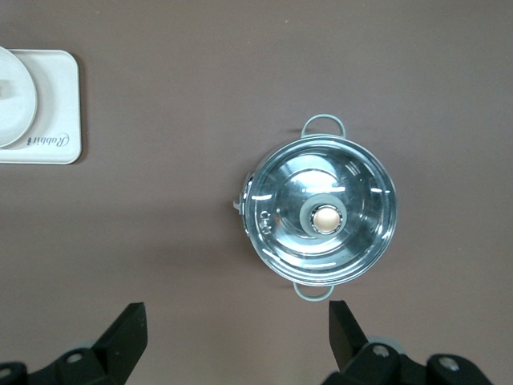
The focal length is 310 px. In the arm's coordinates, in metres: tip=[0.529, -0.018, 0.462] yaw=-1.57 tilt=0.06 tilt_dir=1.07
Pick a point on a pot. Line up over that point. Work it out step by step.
Pot: at (316, 204)
Where the gripper would land: (260, 211)
Offset right in the image ≈ 0.083 m
Offset up in the image ≈ 0.016 m
Image right, in the arm's axes = (cos(yaw), sin(yaw)) = (cos(-1.57), sin(-1.57)) = (0.001, -1.000)
Image up, in the arm's axes = (-sin(yaw), cos(yaw)) = (1.000, 0.001)
Move = offset right * image right + offset up * image up = 0.083 * (0.001, -1.000) + 0.016 * (1.000, 0.001) = (0.016, -0.083) m
Target = tip + move = (0.529, -0.018) + (0.016, -0.083) = (0.545, -0.101) m
Length of the move = sqrt(0.016^2 + (-0.083)^2) = 0.085 m
Already lined up (within 0.02 m)? 0.085 >= 0.02, so no
